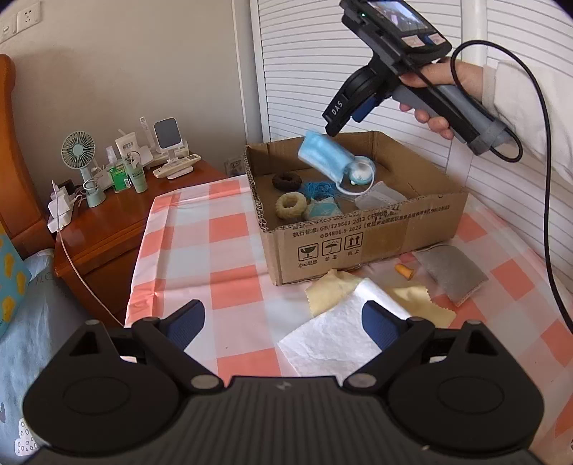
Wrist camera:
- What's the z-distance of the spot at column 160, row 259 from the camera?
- 32.7 centimetres.
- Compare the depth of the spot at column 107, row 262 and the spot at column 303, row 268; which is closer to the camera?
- The spot at column 303, row 268.
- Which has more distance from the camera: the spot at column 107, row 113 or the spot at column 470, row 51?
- The spot at column 107, row 113.
